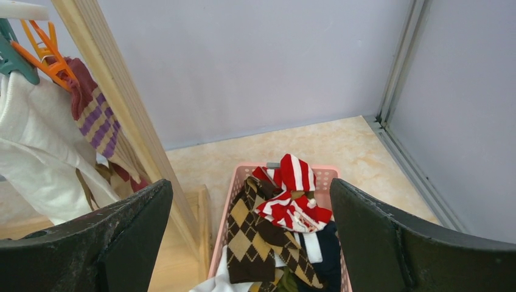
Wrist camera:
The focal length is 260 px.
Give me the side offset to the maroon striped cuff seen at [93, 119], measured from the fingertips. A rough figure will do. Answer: My estimate is 0.19 m left.
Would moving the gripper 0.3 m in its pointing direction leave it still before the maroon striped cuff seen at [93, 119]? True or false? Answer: false
